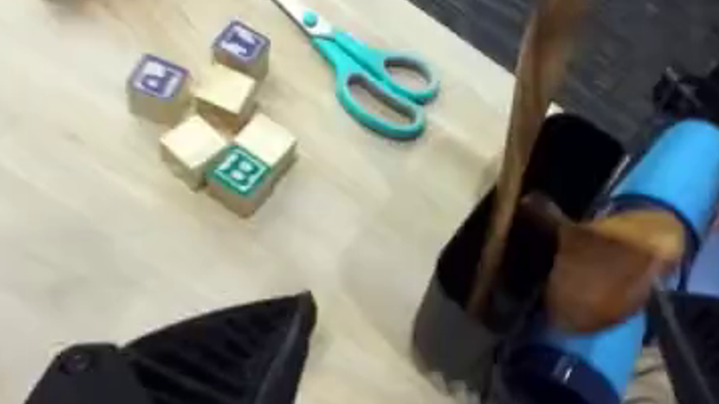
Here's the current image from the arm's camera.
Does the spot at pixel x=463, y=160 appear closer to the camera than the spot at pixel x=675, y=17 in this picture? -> yes
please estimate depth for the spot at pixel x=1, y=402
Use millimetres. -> around 435 mm
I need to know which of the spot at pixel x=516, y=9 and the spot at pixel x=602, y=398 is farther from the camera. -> the spot at pixel x=516, y=9
